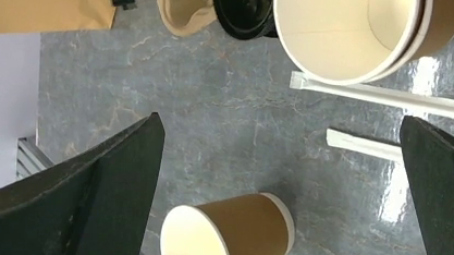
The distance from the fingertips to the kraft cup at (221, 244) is 20.2 cm.
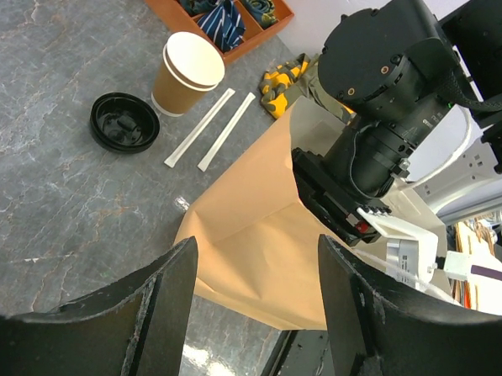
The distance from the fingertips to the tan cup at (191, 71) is 37.5 cm.
